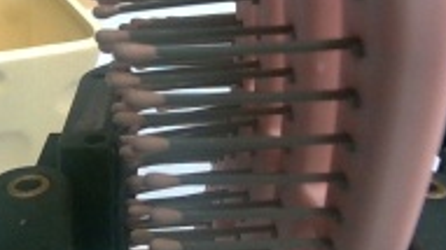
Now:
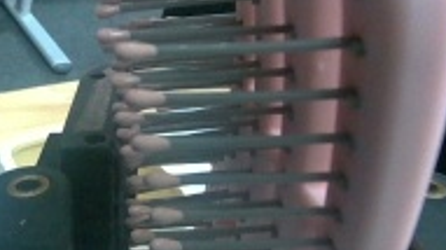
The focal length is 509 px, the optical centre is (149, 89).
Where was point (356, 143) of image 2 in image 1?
on the gripper
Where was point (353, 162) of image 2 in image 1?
on the gripper
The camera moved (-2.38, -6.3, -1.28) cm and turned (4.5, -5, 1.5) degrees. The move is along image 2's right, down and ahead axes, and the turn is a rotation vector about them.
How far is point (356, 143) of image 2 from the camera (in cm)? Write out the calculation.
Match in image 1: it moves with the camera, so can't triangulate
Estimated depth ≈ 6.0 cm
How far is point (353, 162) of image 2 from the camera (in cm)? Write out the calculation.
Match in image 1: it moves with the camera, so can't triangulate
Estimated depth ≈ 6.1 cm
